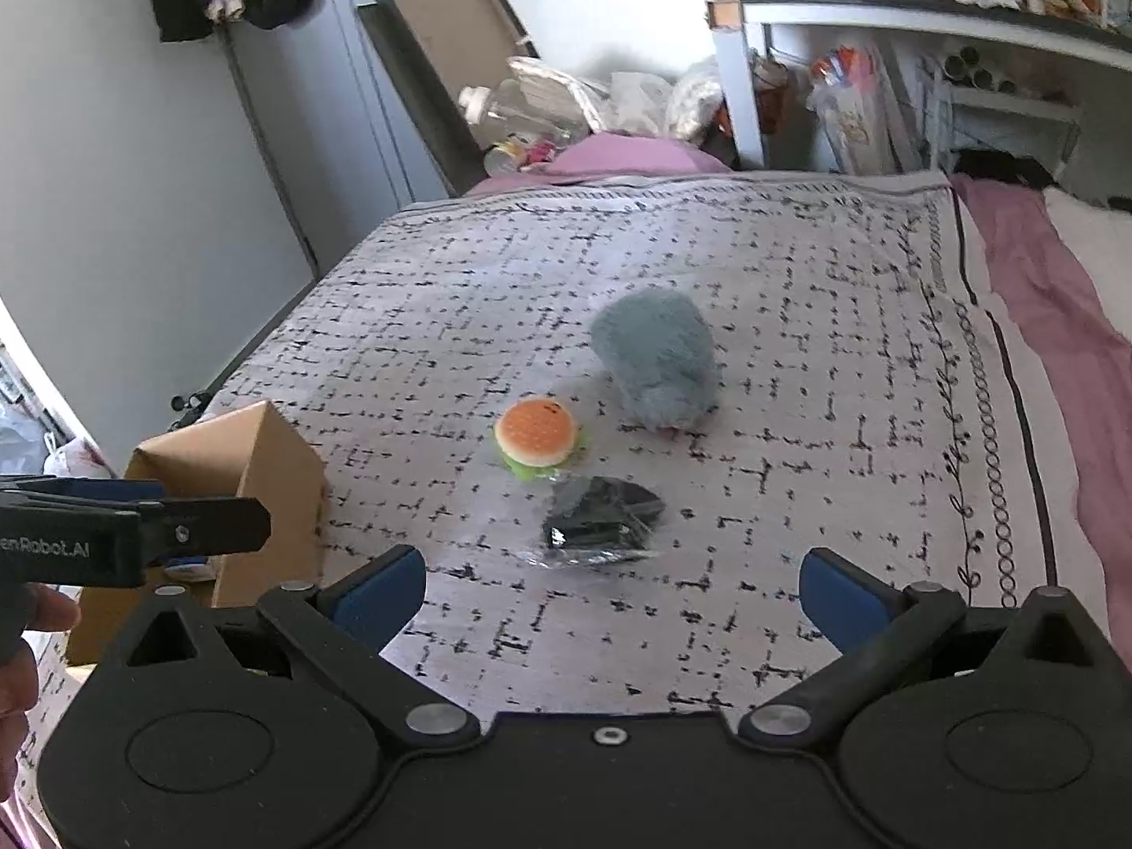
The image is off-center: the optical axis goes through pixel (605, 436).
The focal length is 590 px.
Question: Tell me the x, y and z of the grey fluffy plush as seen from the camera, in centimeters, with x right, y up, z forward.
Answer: (2.5, 4.1, 35.0)

